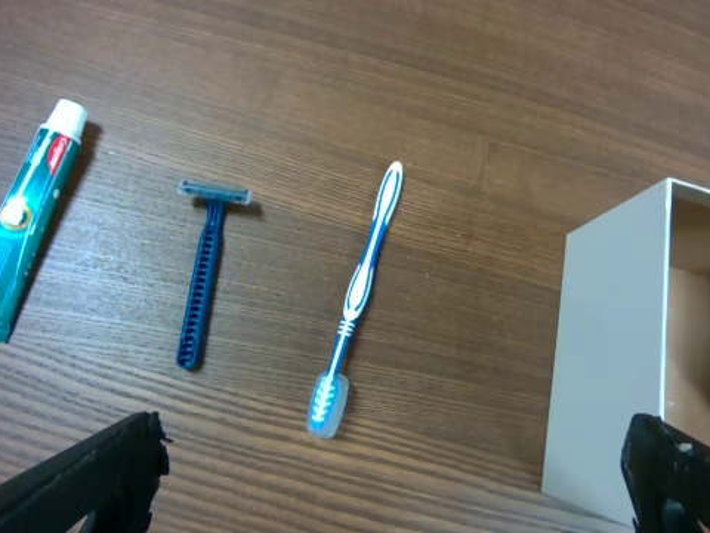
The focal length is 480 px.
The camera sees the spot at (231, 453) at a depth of 28.3 centimetres.
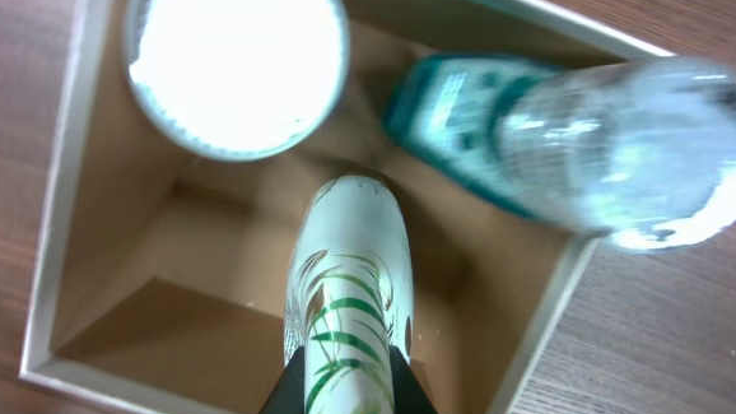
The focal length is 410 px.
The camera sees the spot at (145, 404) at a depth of 15.9 centimetres.
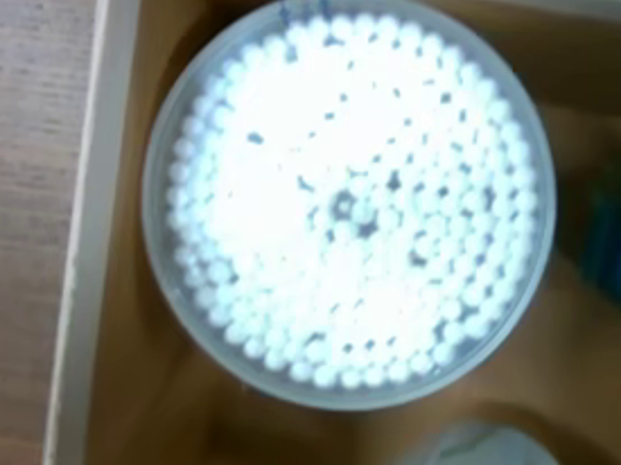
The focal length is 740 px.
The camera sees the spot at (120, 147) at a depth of 13.9 centimetres.
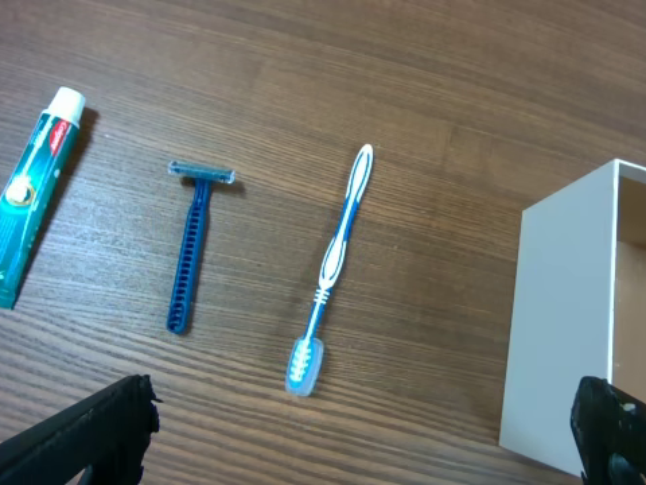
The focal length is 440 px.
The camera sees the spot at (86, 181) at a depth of 31.0 centimetres.
